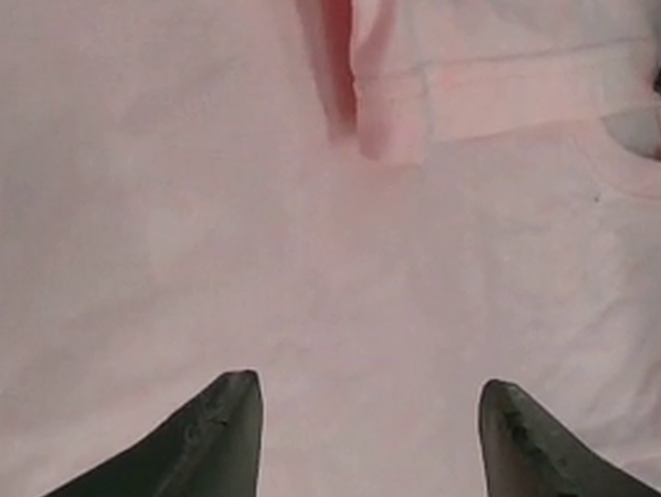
Query: 0.1 meters: is point (224, 140) farther than that from the camera? Answer yes or no.
Result: yes
Query: Can you see whether point (74, 323) or point (344, 239) is farther from the camera?
Result: point (344, 239)
Query: From where this photo was taken, how far away is point (342, 345)? Roughly is fine.
Result: 0.25 meters
Query: What distance separates point (455, 43) from point (224, 140)? Roughly is fine.
Result: 0.08 meters
Query: From this vantage point, how far off is point (196, 111)? Roughly is fine.
Result: 0.21 meters
Query: Can you tell how far point (354, 319) is from the camera? Roughly is fine.
Result: 0.25 meters
Query: Find the depth of point (455, 43). Roughly is fine.
Result: 0.26 meters
